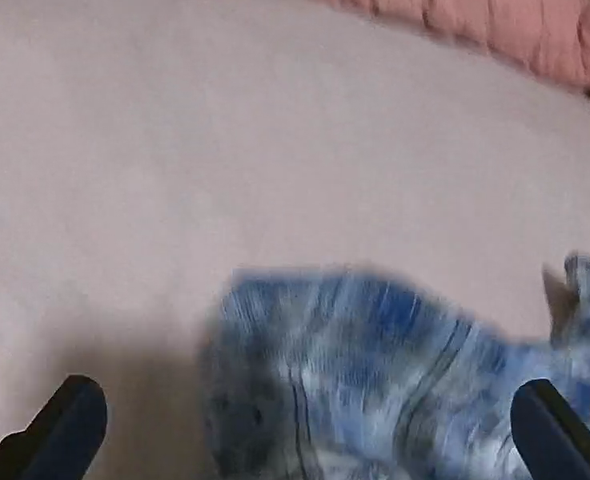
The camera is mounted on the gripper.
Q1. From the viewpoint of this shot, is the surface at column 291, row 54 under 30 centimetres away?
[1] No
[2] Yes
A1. [1]

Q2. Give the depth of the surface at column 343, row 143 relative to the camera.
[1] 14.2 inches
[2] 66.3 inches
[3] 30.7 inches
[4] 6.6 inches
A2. [1]

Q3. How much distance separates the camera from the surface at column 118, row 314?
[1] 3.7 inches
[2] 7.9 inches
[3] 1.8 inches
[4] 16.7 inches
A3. [2]

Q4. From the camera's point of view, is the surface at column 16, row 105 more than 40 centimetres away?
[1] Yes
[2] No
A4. [2]

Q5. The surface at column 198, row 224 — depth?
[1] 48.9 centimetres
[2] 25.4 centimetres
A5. [2]

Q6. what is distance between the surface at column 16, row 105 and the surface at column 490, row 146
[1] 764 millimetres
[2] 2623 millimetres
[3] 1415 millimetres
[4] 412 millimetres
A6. [4]

